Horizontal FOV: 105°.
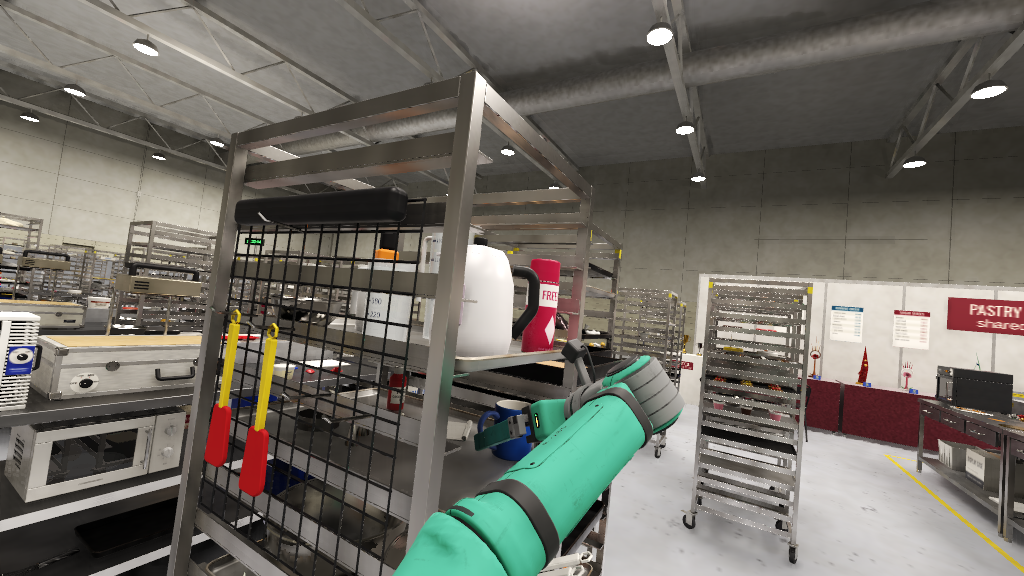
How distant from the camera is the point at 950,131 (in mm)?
13546

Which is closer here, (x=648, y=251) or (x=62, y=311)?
(x=62, y=311)

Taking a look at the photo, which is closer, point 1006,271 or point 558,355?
point 558,355

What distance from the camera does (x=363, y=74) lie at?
1388.6 centimetres

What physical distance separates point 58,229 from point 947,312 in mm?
29915

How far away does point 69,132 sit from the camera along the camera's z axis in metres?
18.104

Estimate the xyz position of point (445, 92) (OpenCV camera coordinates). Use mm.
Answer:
(-87, -256, 520)

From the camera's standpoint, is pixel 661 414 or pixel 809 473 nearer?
pixel 661 414

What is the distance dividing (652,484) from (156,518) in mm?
3414

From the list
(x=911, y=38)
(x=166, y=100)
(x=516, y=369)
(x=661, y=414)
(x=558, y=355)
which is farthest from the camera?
(x=166, y=100)

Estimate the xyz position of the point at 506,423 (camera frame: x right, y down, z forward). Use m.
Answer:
(-0.008, 0.186, 0.546)

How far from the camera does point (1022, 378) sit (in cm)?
568.9

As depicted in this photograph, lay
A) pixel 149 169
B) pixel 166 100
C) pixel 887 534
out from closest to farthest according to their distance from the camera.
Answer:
1. pixel 887 534
2. pixel 166 100
3. pixel 149 169

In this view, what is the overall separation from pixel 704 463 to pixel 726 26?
1131.1 cm

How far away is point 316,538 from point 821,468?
5.614 metres

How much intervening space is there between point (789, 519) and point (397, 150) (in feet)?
10.539

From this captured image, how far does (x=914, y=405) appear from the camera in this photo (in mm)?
5696

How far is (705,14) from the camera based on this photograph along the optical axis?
379.49 inches

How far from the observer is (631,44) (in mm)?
10956

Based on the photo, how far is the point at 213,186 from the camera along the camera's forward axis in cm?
2309.8

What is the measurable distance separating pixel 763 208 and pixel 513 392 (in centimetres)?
1864.7

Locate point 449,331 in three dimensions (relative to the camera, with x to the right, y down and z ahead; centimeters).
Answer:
(-7.6, 5.3, 48.4)

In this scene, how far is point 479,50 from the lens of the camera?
11.908 metres
